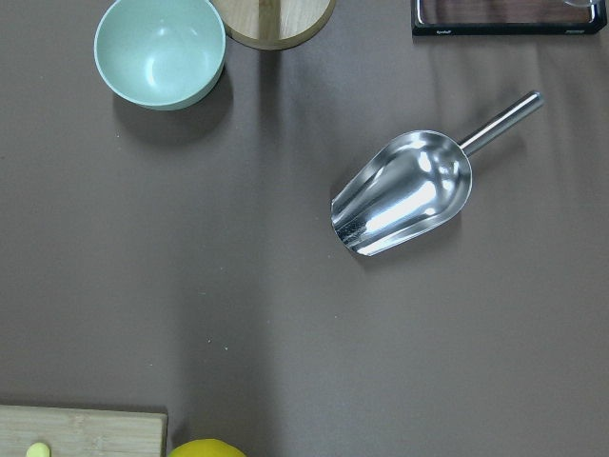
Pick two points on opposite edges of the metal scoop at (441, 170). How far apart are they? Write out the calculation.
Physical span ≈ 8.7 cm
Edge pixels: (422, 131), (461, 209)
Span in pixels = √((461 - 422)² + (209 - 131)²) = 87 px
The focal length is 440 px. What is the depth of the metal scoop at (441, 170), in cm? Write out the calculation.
Distance from the camera = focal length × physical span / span in pixels = 440 × 8.7 / 87 = 44.0 cm
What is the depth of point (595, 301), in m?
0.453
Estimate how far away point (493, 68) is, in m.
0.493
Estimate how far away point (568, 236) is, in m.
0.464
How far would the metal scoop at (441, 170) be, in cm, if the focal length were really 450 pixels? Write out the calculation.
Distance from the camera = focal length × physical span / span in pixels = 450 × 8.7 / 87 = 45.0 cm
